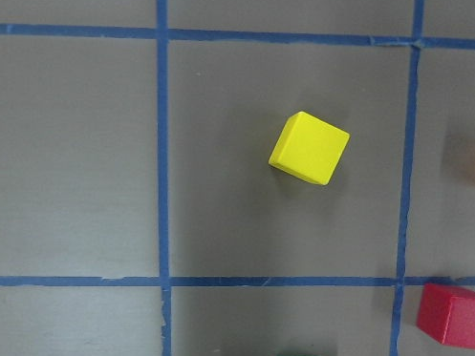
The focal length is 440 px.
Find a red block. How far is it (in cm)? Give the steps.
Pixel: (458, 317)
Opposite edges: (451, 345), (463, 289)
Apparent size = sqrt((463 - 451)**2 + (345 - 289)**2) = 57 px
True size ~ 5.8 cm
Depth = focal length * true size / apparent size = 440 * 5.8 / 57 = 44.8 cm
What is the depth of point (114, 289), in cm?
44.7
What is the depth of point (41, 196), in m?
0.431
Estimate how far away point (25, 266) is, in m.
0.439
